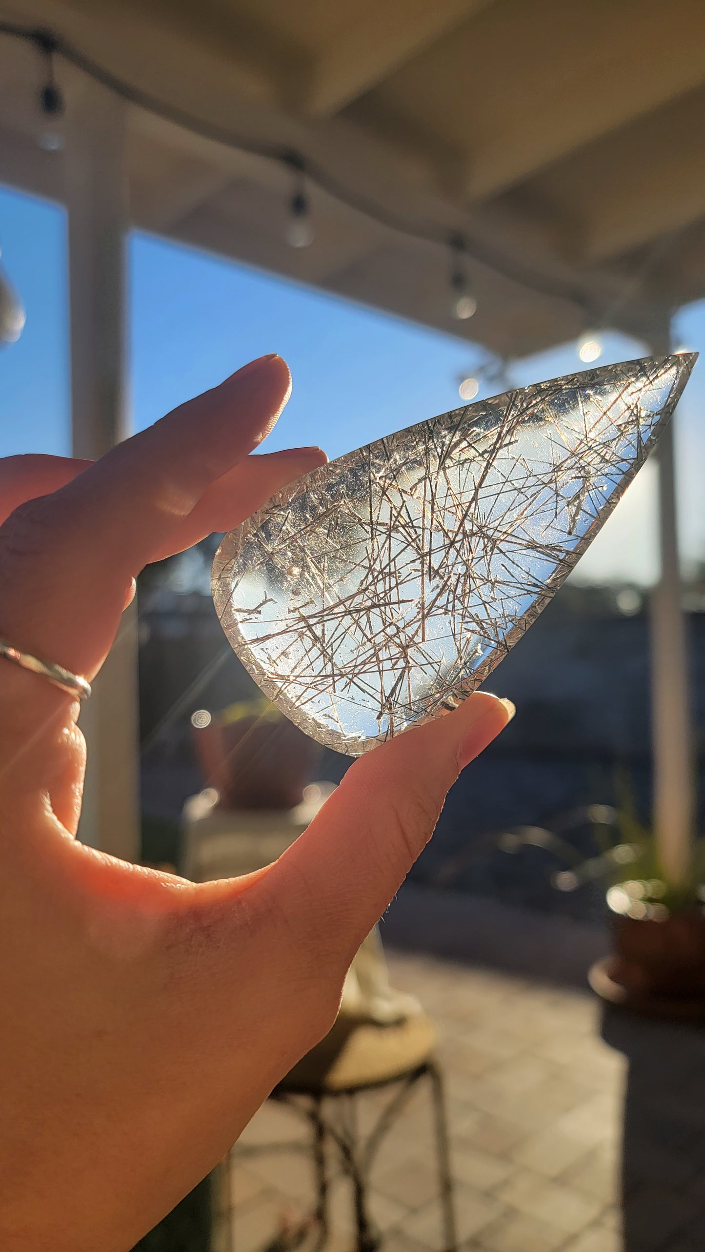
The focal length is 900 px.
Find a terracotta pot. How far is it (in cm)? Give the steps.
Pixel: (255, 762)
Endpoints: (195, 749), (311, 771)
Size in the image = √((311 - 195)² + (771 - 749)²) = 118 px
True size ≈ 24.4 cm
Depth = focal length × true size / size in the image = 900 × 24.4 / 118 = 186.1 cm
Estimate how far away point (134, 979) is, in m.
0.701
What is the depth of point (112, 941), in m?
0.703
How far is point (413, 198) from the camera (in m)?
2.165
